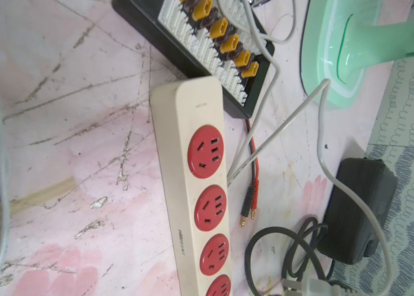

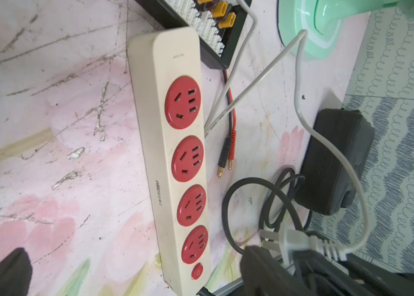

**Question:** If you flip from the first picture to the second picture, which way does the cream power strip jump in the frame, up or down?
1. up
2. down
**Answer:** 1.

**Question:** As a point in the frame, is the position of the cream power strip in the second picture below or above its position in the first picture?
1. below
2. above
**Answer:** 2.

